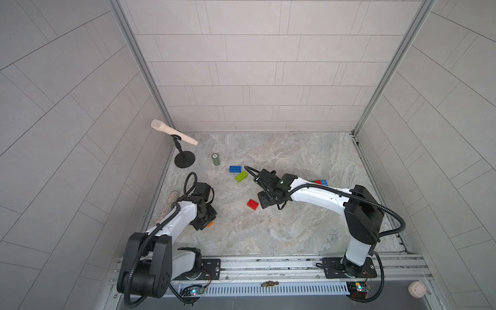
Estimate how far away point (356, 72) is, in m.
0.946
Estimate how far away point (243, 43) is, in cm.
84.5
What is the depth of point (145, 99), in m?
0.948
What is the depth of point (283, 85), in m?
1.003
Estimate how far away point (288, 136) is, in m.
1.198
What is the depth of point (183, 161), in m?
1.045
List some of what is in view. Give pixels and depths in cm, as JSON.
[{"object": "aluminium rail frame", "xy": [241, 275], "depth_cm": 72.4}, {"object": "black microphone stand", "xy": [184, 159], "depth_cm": 105.7}, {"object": "beige microphone", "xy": [159, 125], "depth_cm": 84.3}, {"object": "green battery cell", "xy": [215, 157], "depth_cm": 101.1}, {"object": "brass fitting", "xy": [269, 284], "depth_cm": 69.6}, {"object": "pink round knob", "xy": [417, 290], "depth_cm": 67.2}]
